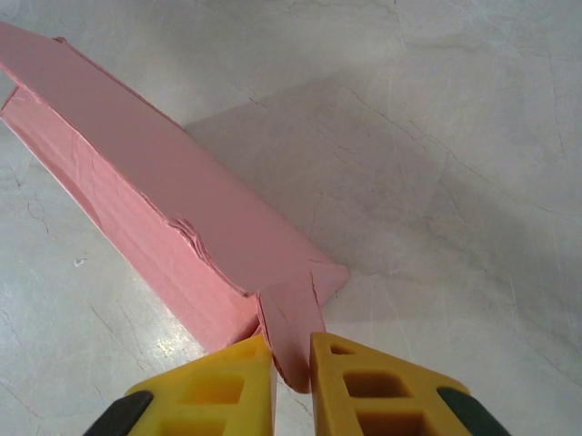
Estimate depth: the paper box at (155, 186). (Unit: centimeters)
The paper box at (155, 186) sits 10.4 cm from the camera.

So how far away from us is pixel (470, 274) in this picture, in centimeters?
Along the camera's viewing axis, pixel (470, 274) is 19.0 cm out.

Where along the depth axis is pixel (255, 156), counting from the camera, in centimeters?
The range from the camera to pixel (255, 156) is 23.3 cm.

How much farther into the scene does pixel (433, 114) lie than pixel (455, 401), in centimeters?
From the camera, pixel (433, 114) is more distant than pixel (455, 401) by 15.0 cm.

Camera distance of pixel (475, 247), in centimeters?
In camera coordinates, pixel (475, 247) has a depth of 19.1 cm.

